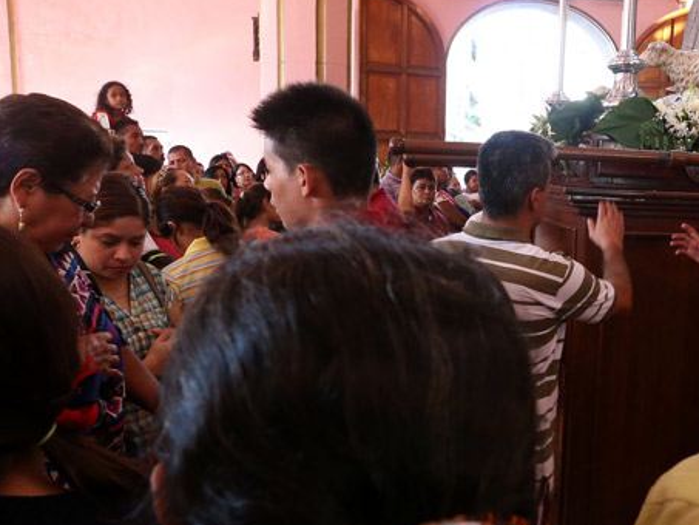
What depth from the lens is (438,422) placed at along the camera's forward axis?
0.50 metres

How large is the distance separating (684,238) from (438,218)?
3745 millimetres

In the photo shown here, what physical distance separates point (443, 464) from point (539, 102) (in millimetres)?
13621

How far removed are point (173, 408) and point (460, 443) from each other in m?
0.24

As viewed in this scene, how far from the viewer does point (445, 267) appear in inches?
23.5

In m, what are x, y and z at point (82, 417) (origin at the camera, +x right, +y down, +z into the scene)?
(-0.51, 0.31, 1.59)

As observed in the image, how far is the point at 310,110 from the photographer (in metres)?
2.30

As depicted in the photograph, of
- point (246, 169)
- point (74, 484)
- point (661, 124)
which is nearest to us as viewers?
point (74, 484)

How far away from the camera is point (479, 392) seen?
529mm

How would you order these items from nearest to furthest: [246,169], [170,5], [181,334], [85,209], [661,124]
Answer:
[181,334] < [85,209] < [661,124] < [246,169] < [170,5]

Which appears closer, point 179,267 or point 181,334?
point 181,334

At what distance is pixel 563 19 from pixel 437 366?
11.2 ft

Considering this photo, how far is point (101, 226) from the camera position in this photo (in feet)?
7.51

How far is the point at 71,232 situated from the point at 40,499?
1.07m

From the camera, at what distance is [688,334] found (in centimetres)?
269

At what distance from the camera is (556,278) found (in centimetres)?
216

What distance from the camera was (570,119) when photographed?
9.81 feet

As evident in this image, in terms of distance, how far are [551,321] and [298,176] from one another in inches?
33.9

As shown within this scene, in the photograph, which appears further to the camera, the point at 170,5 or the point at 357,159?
the point at 170,5

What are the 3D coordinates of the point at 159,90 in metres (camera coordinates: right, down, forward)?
(-2.69, -2.50, 11.97)

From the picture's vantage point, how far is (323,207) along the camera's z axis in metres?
2.31

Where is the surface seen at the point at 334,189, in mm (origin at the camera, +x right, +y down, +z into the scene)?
(-34, -214, 2308)

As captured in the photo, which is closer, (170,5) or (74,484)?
(74,484)
